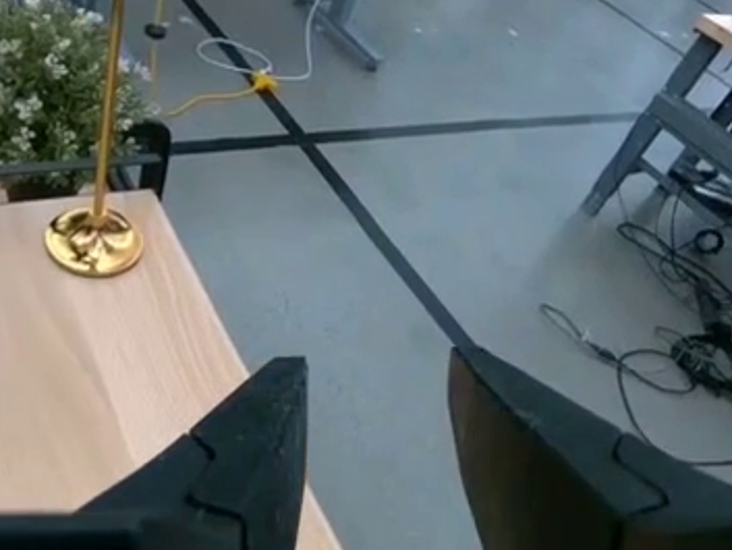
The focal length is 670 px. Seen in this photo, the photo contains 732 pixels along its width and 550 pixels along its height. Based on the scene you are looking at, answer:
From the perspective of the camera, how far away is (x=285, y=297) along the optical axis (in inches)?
74.64

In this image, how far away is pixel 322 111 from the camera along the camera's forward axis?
8.924ft

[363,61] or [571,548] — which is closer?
[571,548]

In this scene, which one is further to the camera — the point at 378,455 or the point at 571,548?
the point at 378,455

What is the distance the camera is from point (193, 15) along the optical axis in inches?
116.58

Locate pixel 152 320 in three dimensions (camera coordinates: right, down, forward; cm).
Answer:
(-14.2, 3.0, 43.4)

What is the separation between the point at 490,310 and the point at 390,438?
65.7cm

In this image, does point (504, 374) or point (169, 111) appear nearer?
point (504, 374)

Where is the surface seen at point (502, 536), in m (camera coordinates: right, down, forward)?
(0.017, 0.032, 0.085)

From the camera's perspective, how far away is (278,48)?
2993mm

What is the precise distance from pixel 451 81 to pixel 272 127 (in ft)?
3.882

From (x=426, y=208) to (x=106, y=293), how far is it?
206.8 cm

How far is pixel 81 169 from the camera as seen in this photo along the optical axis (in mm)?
546

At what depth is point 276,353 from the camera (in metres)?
1.739

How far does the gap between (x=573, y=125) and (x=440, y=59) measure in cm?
75.1

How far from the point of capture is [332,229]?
2.184 metres

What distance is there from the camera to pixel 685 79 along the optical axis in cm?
246.5
